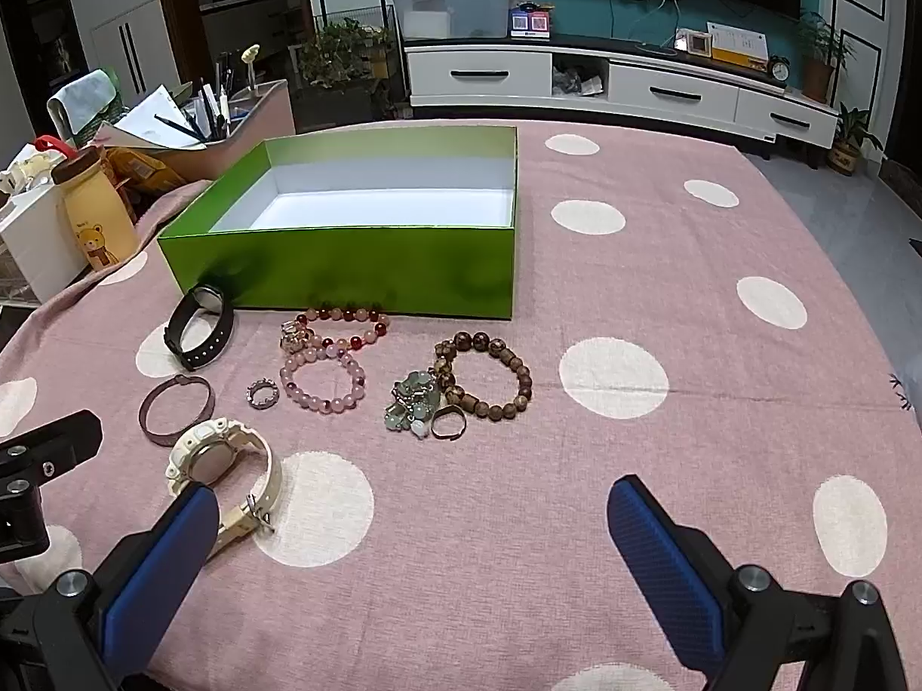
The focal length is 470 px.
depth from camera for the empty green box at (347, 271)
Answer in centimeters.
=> Around 31cm
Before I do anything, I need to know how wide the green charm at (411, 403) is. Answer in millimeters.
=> Around 29mm
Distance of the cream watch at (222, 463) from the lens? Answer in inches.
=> Around 9in
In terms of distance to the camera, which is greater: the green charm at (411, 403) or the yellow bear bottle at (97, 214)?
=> The yellow bear bottle
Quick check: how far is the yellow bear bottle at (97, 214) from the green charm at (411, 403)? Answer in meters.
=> Around 0.41m
